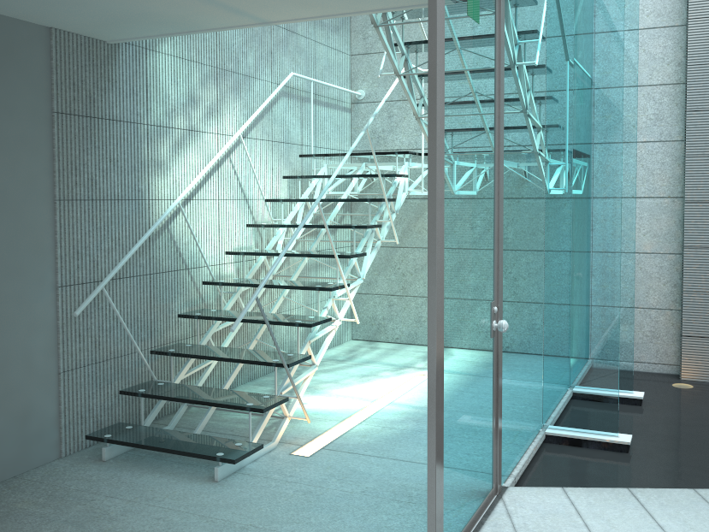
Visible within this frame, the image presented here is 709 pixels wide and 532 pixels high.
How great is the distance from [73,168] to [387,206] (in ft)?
6.18

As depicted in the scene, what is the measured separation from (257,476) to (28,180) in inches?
65.3

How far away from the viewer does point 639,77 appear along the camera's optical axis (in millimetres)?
5443

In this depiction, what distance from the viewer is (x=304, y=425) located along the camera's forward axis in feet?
13.4

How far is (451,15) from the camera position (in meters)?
2.41

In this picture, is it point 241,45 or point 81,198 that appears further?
point 241,45

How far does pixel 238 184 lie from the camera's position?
486 centimetres

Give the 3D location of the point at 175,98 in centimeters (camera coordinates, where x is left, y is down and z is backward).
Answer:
(101, -95, -425)

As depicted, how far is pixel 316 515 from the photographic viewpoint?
2.95 m

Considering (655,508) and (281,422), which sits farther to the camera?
(281,422)

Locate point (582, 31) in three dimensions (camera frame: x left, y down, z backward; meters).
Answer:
(-1.15, -1.18, -3.78)

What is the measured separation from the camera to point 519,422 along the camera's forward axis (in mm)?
3509

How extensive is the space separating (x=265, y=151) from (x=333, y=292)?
1370 mm

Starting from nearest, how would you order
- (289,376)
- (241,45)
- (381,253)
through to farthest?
1. (289,376)
2. (241,45)
3. (381,253)

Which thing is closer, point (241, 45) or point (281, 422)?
point (281, 422)

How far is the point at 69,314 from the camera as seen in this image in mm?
3592

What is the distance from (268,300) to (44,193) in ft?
6.84

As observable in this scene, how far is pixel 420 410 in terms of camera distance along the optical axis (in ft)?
14.3

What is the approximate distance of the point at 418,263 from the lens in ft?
20.5

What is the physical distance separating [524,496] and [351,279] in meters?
1.88

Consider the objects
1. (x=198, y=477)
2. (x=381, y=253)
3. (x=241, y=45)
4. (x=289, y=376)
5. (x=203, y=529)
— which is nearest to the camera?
(x=203, y=529)

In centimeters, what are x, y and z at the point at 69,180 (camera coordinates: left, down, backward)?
(134, -40, -356)

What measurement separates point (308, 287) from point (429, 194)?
1887mm
